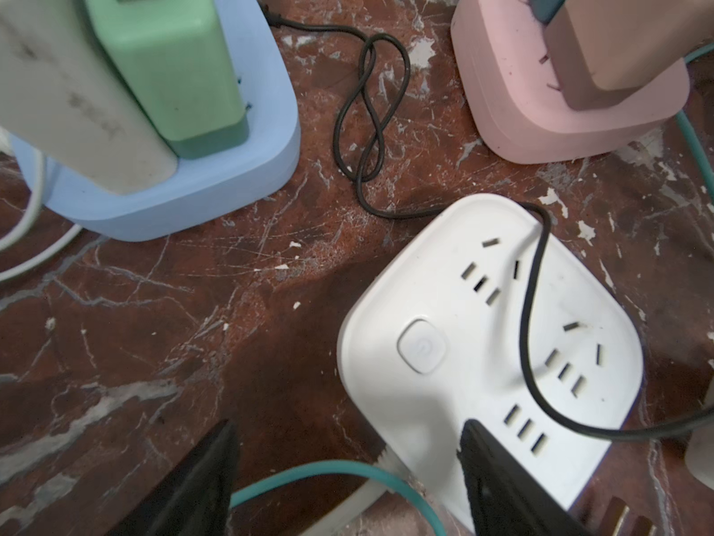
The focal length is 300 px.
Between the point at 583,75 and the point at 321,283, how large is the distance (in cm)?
13.3

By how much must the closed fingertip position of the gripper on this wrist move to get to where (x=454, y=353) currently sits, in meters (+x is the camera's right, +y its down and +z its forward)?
(0.037, -0.022, 0.013)

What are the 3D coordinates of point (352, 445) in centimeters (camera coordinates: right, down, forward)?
(-0.2, 6.9, 12.6)

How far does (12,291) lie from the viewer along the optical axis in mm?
119

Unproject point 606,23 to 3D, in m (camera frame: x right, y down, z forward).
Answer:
(0.090, -0.083, 0.111)

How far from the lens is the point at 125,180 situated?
92mm

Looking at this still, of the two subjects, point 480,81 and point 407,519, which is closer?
point 407,519

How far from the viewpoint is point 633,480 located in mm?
140

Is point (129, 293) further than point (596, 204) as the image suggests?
No

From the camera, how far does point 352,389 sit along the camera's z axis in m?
0.102

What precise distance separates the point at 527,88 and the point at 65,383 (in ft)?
0.730

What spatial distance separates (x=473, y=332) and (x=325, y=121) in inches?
4.50

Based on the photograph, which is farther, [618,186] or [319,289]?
[618,186]

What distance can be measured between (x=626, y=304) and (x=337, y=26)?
200 millimetres

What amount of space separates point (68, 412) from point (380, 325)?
126 millimetres

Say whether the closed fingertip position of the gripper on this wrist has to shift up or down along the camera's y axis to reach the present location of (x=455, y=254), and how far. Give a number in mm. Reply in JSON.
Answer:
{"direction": "up", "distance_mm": 55}

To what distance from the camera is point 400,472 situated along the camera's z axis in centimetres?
10.8

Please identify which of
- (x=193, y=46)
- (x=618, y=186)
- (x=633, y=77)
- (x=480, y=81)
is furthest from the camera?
(x=618, y=186)

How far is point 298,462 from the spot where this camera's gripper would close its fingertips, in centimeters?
4.2

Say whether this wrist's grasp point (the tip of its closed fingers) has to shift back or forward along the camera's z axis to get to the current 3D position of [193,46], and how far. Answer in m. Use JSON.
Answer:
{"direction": "back", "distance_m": 0.026}

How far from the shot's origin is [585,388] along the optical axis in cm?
11.2

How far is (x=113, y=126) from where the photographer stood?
7.4cm

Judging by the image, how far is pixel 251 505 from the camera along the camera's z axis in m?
0.117

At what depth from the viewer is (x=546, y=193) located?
16.0 cm

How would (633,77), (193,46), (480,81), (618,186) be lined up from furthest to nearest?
(618,186), (480,81), (633,77), (193,46)

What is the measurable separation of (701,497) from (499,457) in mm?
150

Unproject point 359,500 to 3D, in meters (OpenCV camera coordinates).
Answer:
(0.000, 0.078, 0.108)
